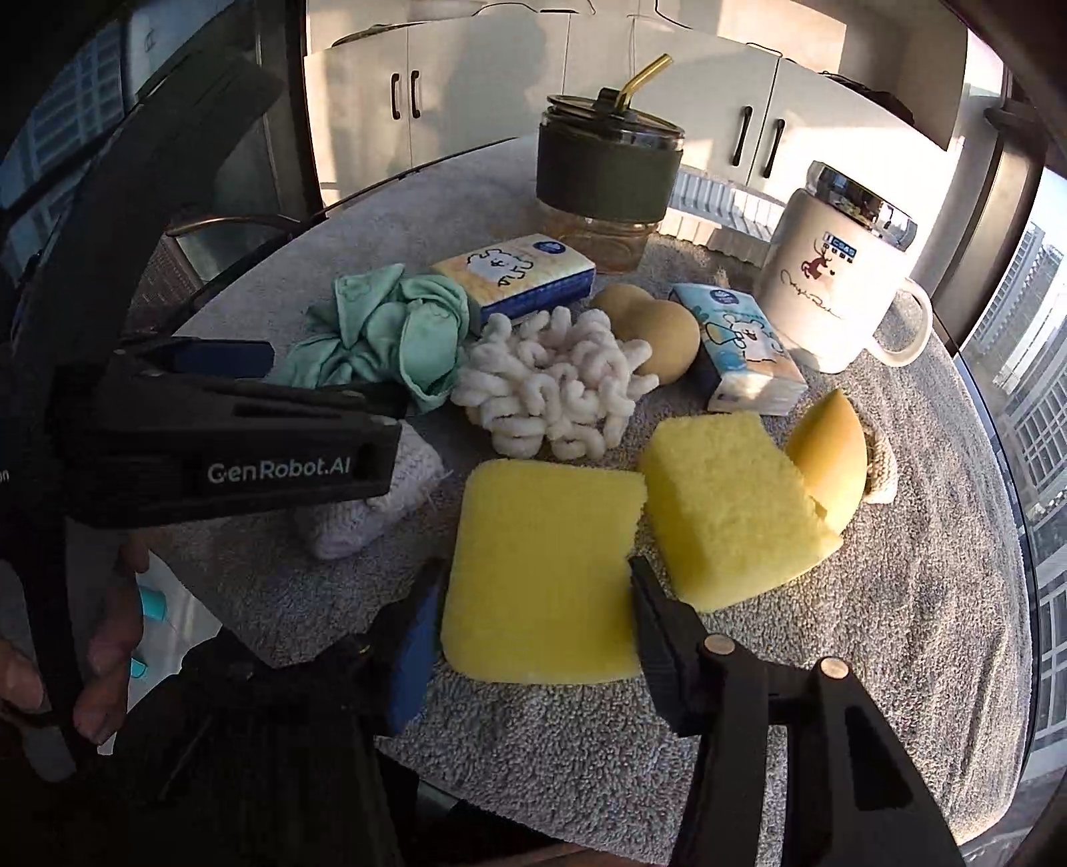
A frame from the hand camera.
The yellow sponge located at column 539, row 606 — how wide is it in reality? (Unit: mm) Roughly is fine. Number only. 48
